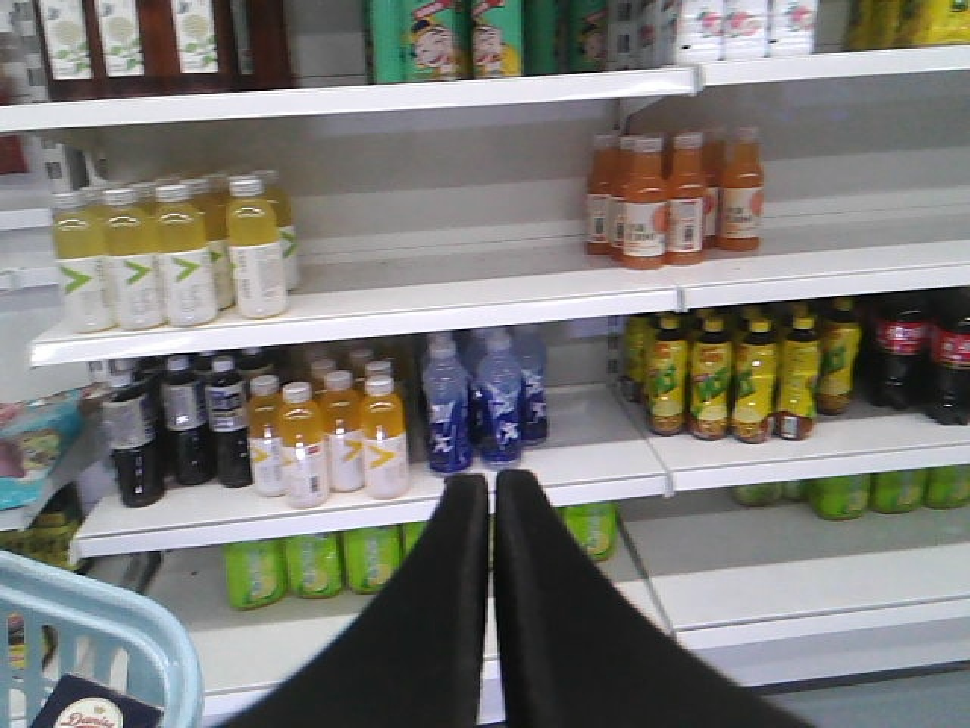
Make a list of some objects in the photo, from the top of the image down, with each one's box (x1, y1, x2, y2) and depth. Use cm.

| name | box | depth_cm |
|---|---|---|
| orange juice bottle | [717, 127, 764, 250] | 120.7 |
| orange juice bottle | [667, 132, 706, 265] | 113.9 |
| orange juice bottle | [585, 133, 618, 255] | 122.6 |
| orange juice bottle | [621, 136, 668, 270] | 115.6 |
| yellow bottle | [227, 176, 288, 318] | 100.4 |
| yellow juice bottle | [155, 184, 218, 326] | 98.9 |
| yellow bottle | [105, 188, 164, 329] | 97.4 |
| yellow bottle | [53, 191, 115, 332] | 97.5 |
| dark soda bottle | [162, 355, 215, 485] | 117.9 |
| dark soda bottle | [205, 355, 253, 488] | 114.7 |
| yellow bottle | [318, 370, 364, 493] | 110.9 |
| yellow bottle | [361, 376, 409, 499] | 110.0 |
| yellow bottle | [279, 382, 329, 508] | 109.3 |
| white shelf | [73, 385, 667, 557] | 124.1 |
| green can | [870, 469, 928, 514] | 143.0 |
| green package | [343, 525, 402, 595] | 129.2 |
| green package | [285, 534, 343, 598] | 128.9 |
| green package | [223, 540, 288, 610] | 128.3 |
| light blue plastic basket | [0, 552, 203, 728] | 31.6 |

